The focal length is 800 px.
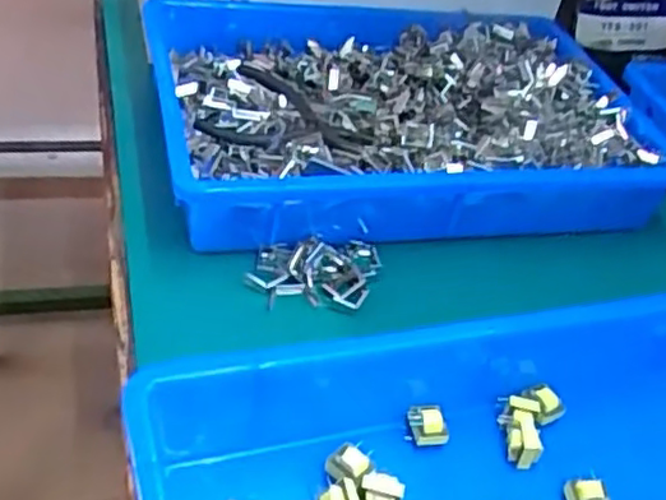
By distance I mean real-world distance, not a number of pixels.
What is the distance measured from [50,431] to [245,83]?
823 millimetres

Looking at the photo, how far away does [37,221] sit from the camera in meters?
1.53

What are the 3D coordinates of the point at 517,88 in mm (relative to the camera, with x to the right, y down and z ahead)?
(147, -129, 630)

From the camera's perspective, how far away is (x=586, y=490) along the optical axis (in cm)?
39.2

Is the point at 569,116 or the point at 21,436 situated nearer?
the point at 569,116

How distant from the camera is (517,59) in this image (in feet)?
2.12

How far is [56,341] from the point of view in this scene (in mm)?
1320

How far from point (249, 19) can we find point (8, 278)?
104.9 cm

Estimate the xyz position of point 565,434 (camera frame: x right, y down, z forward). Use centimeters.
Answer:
(12.6, 10.0, 43.1)

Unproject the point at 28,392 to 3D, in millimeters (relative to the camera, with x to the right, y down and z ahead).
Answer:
(-471, 220, 1249)

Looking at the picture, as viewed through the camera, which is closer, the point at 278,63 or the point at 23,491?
the point at 278,63

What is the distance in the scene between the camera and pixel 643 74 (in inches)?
26.36

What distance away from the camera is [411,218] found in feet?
1.70

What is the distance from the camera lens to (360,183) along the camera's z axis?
47.8 cm

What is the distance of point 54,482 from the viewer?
1.14m

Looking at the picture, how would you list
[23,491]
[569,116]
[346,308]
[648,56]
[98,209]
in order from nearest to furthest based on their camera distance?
[346,308]
[569,116]
[648,56]
[23,491]
[98,209]

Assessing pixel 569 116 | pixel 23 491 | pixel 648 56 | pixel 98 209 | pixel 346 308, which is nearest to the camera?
pixel 346 308

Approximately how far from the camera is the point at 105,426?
1.21m

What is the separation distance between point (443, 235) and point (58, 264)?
1.15 m

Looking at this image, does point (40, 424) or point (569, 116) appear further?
point (40, 424)

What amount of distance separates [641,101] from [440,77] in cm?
16.7

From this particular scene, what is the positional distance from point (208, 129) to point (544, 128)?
0.798 feet

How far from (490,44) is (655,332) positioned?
0.29 m
